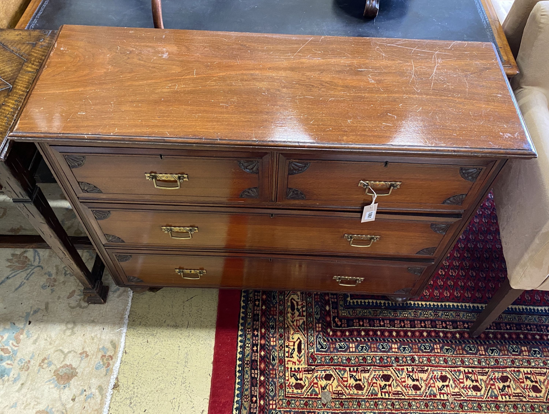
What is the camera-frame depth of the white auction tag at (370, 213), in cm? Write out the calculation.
Edge pixels: (377, 203), (361, 222)
Actual size across the view: about 6.6 cm
Size in pixels = sqrt((377 - 361)^2 + (222 - 203)^2) = 25 px
Focal length: about 400 px
Depth = focal length * actual size / size in pixels = 400 * 6.6 / 25 = 105.6 cm
